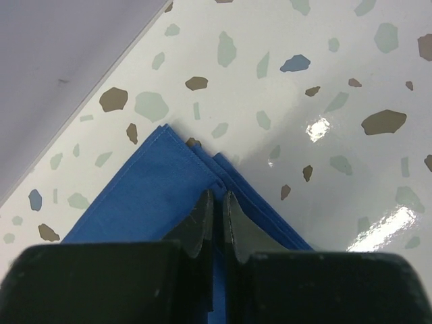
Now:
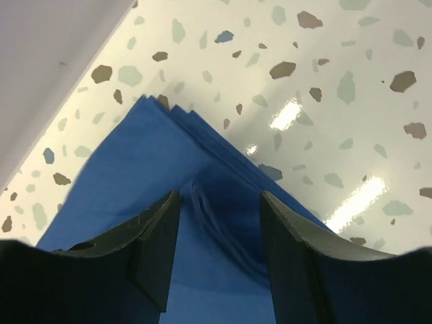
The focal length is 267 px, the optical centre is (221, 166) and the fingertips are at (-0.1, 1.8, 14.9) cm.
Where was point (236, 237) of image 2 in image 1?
out of view
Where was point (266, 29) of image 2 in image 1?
[363, 57]
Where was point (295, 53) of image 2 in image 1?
[408, 99]
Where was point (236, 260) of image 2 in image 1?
out of view
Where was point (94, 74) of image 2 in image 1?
[103, 99]
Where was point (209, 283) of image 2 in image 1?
out of view
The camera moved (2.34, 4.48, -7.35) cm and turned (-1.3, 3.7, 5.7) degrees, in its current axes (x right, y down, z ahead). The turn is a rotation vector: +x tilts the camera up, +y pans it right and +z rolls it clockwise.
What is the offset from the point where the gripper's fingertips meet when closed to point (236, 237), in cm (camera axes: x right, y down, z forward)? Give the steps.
In image 1: out of view, so can't triangulate
Depth by eye ≈ 22.6 cm
Right of the camera = (x - centre x) × depth / focal length = (236 - 221) × 22.6 / 267 = 1.3 cm
Down from the camera = (y - centre y) × depth / focal length = (237 - 166) × 22.6 / 267 = 6.0 cm
Offset = (right, down, depth) - fingertips = (1.3, 6.0, 22.6) - (-0.1, 1.8, 14.9) = (1.4, 4.2, 7.7) cm
Between the fingers? no
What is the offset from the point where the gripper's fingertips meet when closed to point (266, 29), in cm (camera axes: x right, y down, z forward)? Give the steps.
In image 1: (363, 57)
Lens distortion: small
With the camera's turn undone = (363, 57) rotated by (1.3, -3.7, -5.7) degrees = (331, 41)
Disparity in x = 331 - 266 = 65 px
Pixels from centre = 331 - 221 = 110 px
Depth = (focal length × move right - pixels from centre × move ahead) / disparity = (267 × 2.34 - 110 × (-7.35)) / 65 = (624.78 - (-808.5)) / 65 = 1433.28 / 65 = 22.1 cm
Right of the camera = (x - centre x) × depth / focal length = (266 - 221) × 22.1 / 267 = 3.7 cm
Down from the camera = (y - centre y) × depth / focal length = (29 - 166) × 22.1 / 267 = -11.3 cm
Offset = (right, down, depth) - fingertips = (3.7, -11.3, 22.1) - (-0.1, 1.8, 14.9) = (3.8, -13.1, 7.2) cm
Between the fingers? no
